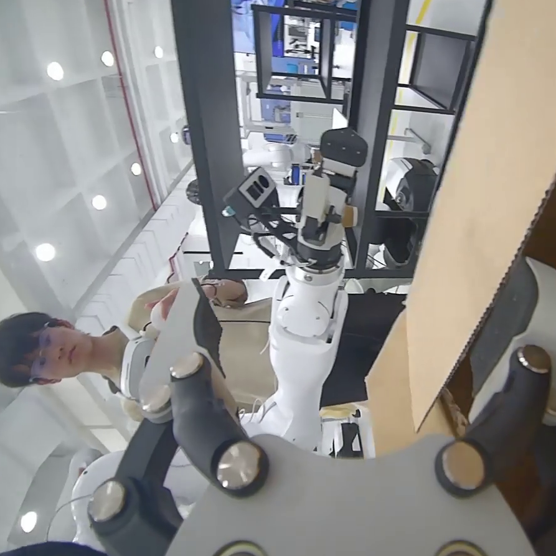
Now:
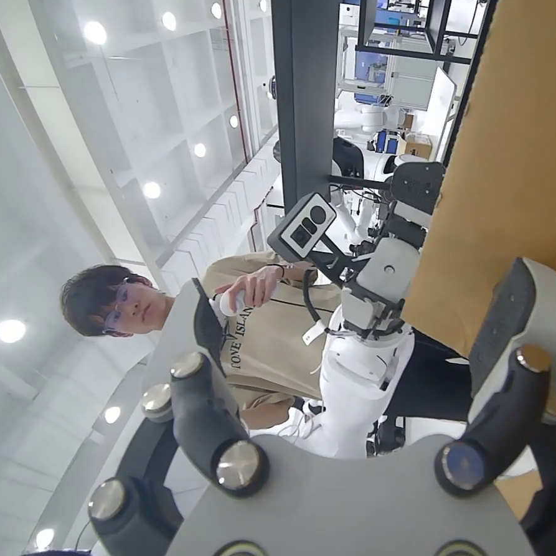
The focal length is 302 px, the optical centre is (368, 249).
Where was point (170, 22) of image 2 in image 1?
[56, 72]
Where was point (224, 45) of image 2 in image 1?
[118, 93]
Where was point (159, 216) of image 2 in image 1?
[56, 281]
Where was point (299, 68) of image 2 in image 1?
[207, 117]
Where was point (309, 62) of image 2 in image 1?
[215, 111]
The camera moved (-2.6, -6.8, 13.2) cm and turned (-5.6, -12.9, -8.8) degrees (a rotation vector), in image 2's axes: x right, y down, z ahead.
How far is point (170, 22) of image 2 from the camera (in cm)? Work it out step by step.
In image 1: (56, 72)
Lens distortion: too large to triangulate
Depth by eye ≈ 356.3 cm
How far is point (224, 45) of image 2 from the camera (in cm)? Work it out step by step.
In image 1: (118, 93)
Lens distortion: too large to triangulate
Depth by eye ≈ 443.0 cm
